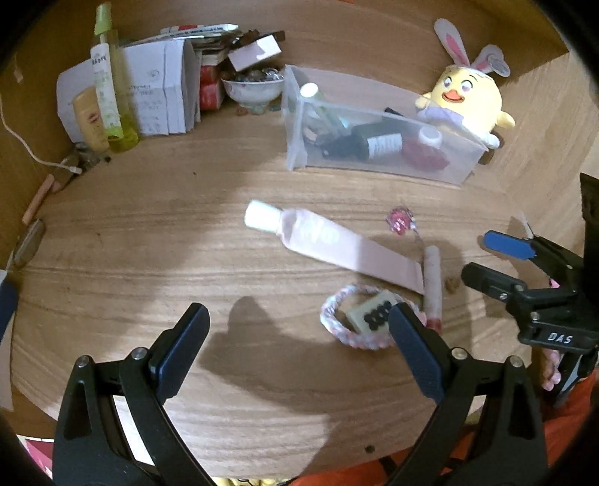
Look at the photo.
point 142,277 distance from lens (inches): 5
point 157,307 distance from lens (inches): 5
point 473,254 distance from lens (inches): 8
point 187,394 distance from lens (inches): 4
